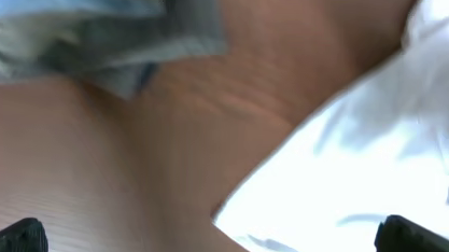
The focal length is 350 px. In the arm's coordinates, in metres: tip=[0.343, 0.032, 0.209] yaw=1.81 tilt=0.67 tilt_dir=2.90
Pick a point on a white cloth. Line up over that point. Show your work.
White cloth: at (405, 142)
Spot straight below the gripper: (121, 179)
Gap right in the image ≈ 0.316 m
Gap up in the image ≈ 0.039 m
Image right, in the arm's axes = (cos(yaw), sin(yaw)) = (cos(1.81), sin(1.81)) = (-0.237, 0.972)
Image up, in the arm's axes = (-sin(yaw), cos(yaw)) = (-0.972, -0.237)
Move = gap right · image right + gap up · image up = 0.316 · (-0.237, 0.972) + 0.039 · (-0.972, -0.237) = (-0.113, 0.298) m
Target = tip + move = (0.343, 0.032) + (-0.113, 0.298) = (0.230, 0.330) m
Length of the move = √((-0.113)² + 0.298²) = 0.319 m
Already lined up (within 0.02 m)? 0.319 ≥ 0.02, so no
